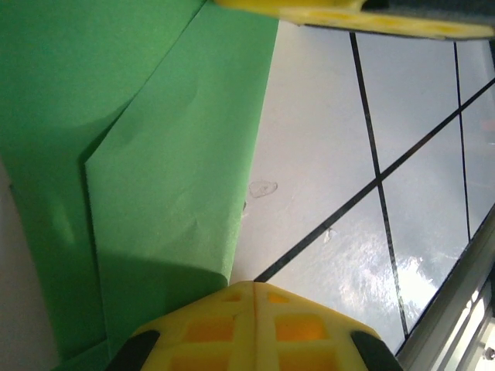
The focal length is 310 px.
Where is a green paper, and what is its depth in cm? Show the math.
Position in the image: (167, 173)
Edges: (86, 164), (245, 194)
Size in pixels = √((245 − 86)² + (194 − 164)²) = 162 px
Physical size ≈ 4.3 cm
Depth = focal length × physical size / size in pixels = 310 × 4.3 / 162 = 8.2 cm
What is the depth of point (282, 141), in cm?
10.0
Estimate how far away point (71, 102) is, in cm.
6.2
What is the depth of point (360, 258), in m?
0.135
